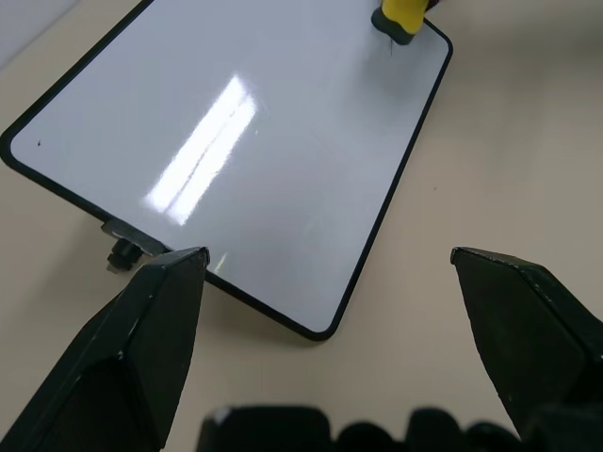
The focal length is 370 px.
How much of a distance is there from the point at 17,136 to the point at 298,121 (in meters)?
0.145

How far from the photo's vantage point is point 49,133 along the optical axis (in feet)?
0.560

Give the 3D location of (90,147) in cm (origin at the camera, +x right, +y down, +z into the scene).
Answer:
(-10.2, -3.9, 17.7)

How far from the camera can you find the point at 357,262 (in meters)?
0.225

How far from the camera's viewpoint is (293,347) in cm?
21.0

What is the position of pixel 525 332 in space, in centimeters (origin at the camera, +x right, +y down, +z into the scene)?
(4.4, 2.1, 7.2)

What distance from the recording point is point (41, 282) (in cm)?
26.3

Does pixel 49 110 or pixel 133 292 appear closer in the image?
pixel 133 292

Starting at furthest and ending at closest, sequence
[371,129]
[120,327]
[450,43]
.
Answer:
[450,43]
[371,129]
[120,327]

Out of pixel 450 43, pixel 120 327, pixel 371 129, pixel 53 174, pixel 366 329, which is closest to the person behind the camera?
pixel 120 327

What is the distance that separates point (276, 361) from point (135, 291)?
6.03 inches

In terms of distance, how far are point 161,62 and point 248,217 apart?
97mm

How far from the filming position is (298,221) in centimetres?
21.7

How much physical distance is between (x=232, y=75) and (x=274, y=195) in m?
0.076

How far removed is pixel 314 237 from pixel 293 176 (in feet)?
0.126

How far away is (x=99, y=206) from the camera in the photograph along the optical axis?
17.5 cm

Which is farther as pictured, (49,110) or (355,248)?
(355,248)

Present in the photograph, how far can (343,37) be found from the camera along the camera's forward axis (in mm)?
265

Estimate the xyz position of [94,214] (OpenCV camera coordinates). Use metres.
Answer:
(-0.098, -0.006, 0.173)

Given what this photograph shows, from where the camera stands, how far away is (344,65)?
25.9cm

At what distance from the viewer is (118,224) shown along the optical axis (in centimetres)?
17.4

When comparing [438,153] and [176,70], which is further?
[438,153]

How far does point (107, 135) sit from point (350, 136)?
0.474ft
